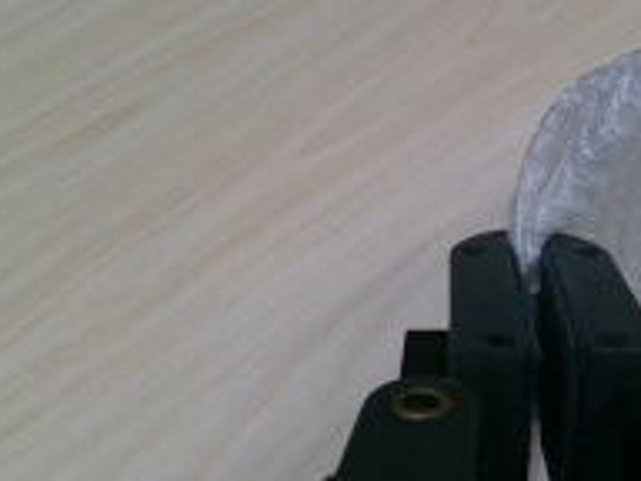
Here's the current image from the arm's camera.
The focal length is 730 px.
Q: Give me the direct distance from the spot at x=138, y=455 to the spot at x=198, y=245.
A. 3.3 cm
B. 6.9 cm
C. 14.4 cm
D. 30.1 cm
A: B.
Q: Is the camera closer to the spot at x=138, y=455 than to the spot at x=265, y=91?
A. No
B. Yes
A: B.
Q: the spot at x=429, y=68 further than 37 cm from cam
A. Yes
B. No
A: B.
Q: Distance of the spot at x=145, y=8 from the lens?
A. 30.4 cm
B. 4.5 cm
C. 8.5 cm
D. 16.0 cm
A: A.
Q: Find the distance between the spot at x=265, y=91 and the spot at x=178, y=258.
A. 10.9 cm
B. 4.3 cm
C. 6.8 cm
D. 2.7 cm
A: C.
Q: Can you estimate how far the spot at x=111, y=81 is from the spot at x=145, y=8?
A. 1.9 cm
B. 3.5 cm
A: B.
